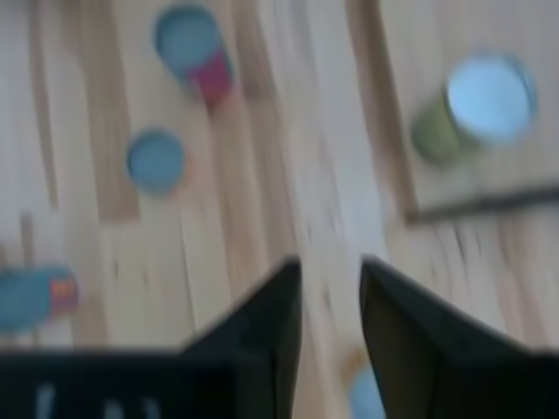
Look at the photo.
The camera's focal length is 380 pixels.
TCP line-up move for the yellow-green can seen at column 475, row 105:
right: 12 centimetres, up: 3 centimetres
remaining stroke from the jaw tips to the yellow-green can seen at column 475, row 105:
19 centimetres
